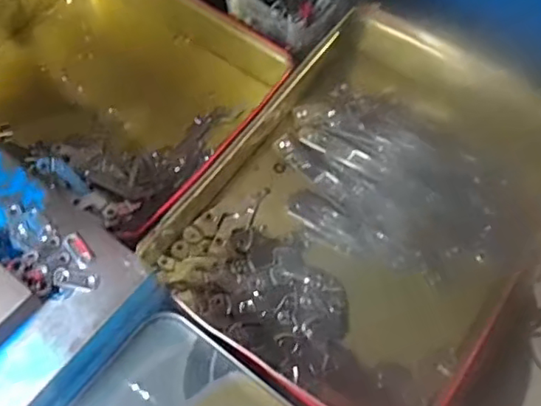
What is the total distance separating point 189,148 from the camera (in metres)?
0.485

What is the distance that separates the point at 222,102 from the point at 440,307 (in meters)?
0.252

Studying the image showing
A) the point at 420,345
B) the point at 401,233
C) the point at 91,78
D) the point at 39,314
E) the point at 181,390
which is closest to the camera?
the point at 39,314

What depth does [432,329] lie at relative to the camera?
42.3cm

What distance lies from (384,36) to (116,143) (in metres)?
0.256

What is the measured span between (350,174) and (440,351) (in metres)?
0.160

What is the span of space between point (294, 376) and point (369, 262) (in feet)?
0.362

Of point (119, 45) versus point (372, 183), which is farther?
point (119, 45)

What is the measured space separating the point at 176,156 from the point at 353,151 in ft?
0.497

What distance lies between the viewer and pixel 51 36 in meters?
0.539

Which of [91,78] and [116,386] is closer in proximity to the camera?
[116,386]

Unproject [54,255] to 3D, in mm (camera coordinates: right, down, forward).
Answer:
(-126, 31, 334)

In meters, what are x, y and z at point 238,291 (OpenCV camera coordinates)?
(-0.024, 0.066, 0.427)

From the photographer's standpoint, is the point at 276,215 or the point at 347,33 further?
the point at 347,33

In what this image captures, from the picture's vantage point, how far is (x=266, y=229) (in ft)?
1.500

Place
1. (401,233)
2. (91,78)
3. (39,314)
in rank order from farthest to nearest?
(91,78) → (401,233) → (39,314)

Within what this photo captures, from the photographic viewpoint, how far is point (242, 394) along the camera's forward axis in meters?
0.354

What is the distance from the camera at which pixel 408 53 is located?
0.515 meters

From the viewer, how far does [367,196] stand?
47.6 cm

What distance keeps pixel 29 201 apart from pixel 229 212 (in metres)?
0.160

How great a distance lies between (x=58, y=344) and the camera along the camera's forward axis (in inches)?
12.43

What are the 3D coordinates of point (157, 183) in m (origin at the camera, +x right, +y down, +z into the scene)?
(-0.092, -0.016, 0.466)

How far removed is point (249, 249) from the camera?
0.447 meters
